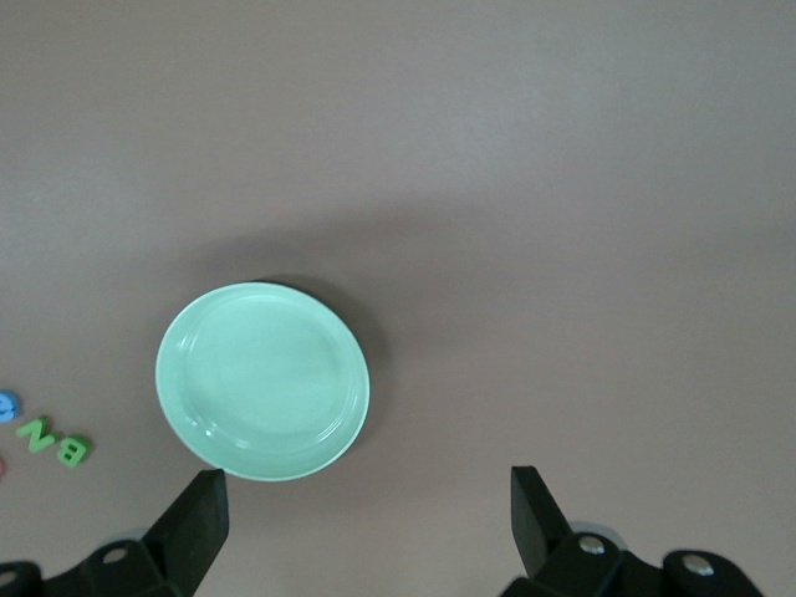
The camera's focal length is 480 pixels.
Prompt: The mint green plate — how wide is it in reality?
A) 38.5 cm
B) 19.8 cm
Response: B

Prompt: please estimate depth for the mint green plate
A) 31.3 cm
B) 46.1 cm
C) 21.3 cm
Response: B

